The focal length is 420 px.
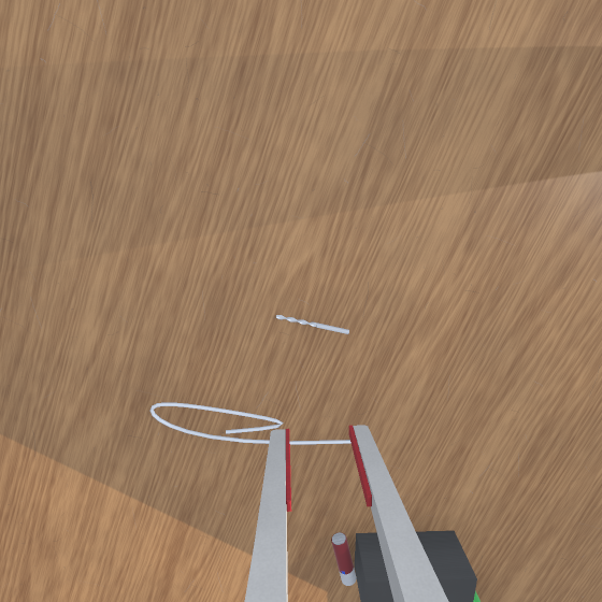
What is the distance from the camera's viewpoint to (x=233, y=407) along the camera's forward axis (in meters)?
0.350

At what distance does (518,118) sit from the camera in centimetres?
29.4

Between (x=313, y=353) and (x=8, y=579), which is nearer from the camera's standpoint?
(x=313, y=353)

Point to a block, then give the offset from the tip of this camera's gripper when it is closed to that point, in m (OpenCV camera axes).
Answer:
[439,554], offset (0.115, 0.171, 0.201)

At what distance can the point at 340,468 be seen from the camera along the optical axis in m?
0.372

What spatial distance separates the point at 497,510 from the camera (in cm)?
39.2

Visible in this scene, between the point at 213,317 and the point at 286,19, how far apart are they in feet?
0.690

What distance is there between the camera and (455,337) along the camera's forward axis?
1.115ft

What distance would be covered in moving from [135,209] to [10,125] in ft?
0.311

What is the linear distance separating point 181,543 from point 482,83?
17.78 inches

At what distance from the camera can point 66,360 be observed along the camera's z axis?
13.06 inches

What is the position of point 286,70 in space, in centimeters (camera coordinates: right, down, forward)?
(-1.0, -15.3, 27.9)

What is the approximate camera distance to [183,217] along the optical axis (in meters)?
0.304

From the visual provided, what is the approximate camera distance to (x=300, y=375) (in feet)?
1.129

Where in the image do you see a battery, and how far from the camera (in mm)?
(343, 558), 383 mm

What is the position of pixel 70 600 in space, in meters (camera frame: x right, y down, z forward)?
(-0.221, 0.287, 0.402)

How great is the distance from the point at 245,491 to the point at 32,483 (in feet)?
0.601

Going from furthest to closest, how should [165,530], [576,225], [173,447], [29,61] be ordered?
[165,530] → [173,447] → [576,225] → [29,61]

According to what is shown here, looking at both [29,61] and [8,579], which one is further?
[8,579]
